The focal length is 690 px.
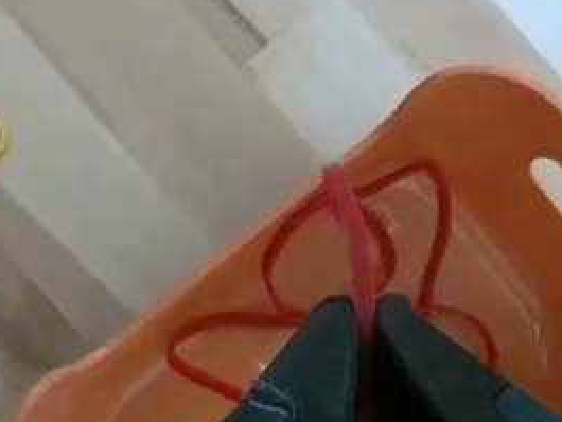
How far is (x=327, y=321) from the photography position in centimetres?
9.3

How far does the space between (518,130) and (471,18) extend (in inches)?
3.00

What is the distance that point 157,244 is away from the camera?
20.2 centimetres

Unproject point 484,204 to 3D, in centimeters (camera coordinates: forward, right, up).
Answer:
(20.4, 6.1, 0.2)

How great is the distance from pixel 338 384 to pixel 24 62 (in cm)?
16.7

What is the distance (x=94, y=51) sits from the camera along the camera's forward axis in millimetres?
211

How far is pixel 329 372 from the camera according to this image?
0.077 meters

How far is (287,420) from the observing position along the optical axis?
0.066 metres

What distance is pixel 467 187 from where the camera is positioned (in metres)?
0.204

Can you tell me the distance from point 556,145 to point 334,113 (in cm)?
7.3

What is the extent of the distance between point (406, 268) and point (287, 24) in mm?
87

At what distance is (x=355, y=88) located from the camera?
0.733 feet

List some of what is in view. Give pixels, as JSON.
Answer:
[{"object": "red rubber band", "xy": [361, 261]}]

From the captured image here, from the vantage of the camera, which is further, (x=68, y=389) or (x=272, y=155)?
(x=272, y=155)

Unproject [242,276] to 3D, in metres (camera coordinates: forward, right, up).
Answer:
(0.189, -0.010, -0.018)

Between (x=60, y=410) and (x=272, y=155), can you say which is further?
(x=272, y=155)

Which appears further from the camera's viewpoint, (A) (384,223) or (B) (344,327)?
(A) (384,223)

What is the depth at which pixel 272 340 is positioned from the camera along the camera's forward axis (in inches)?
7.85
